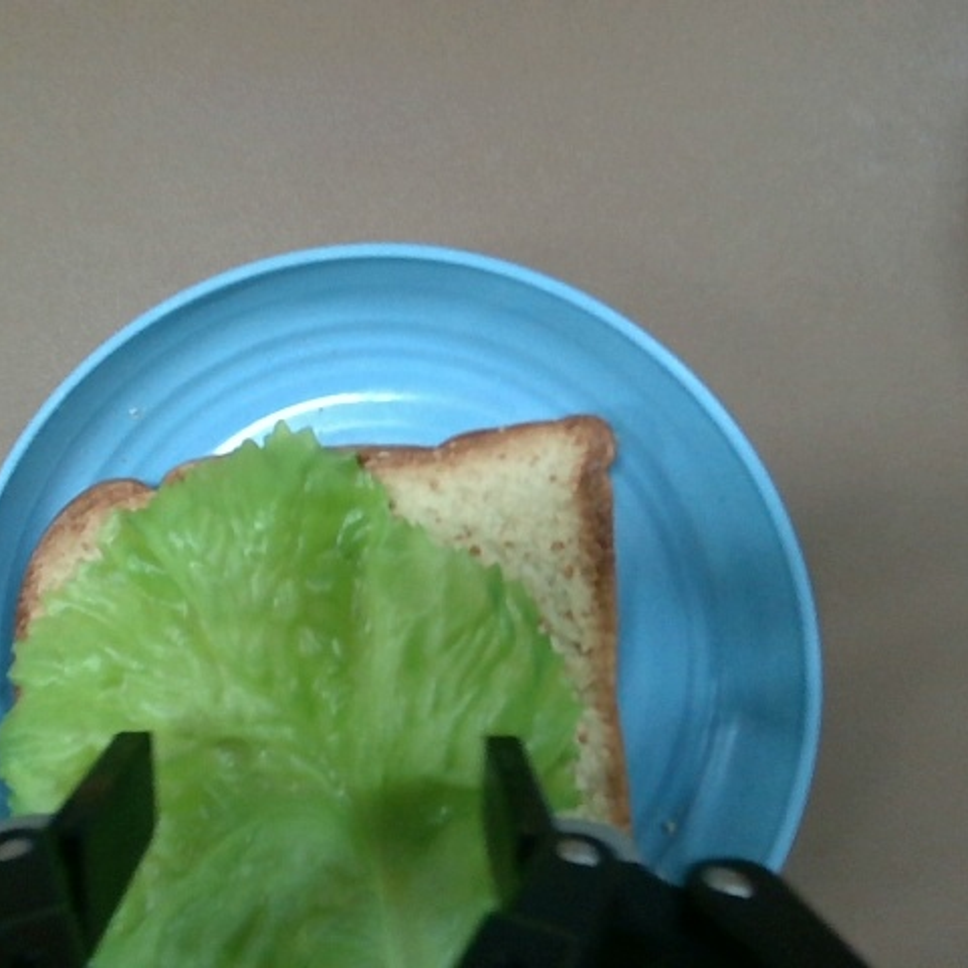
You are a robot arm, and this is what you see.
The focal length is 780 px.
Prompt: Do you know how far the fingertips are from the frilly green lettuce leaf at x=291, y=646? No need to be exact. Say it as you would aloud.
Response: Three centimetres.

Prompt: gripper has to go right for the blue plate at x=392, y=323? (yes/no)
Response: Yes.

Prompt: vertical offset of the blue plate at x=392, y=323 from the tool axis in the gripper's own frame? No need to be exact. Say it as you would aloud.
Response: Up: ten centimetres.

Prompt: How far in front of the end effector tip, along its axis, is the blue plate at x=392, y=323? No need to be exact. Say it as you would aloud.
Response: Four centimetres.

